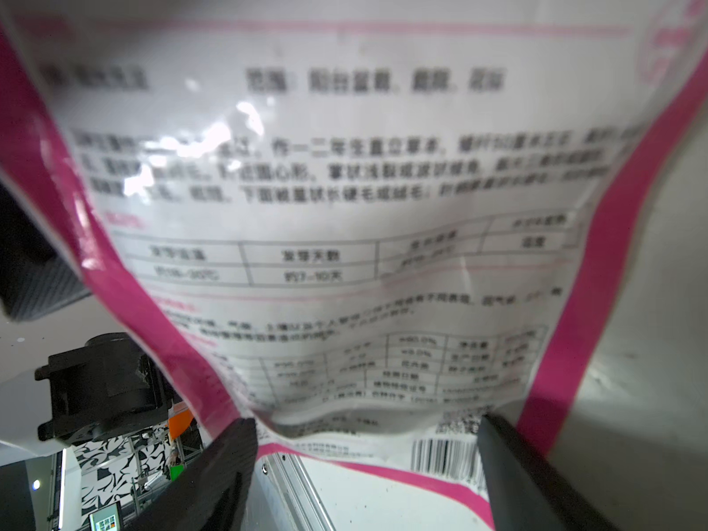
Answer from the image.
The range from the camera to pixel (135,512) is 84.0 inches.
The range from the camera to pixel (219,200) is 1.9 inches.
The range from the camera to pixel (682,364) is 2.3 inches.
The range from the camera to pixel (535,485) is 2.5 inches.
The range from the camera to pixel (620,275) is 2.5 inches.
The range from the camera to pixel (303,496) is 9.5 inches.
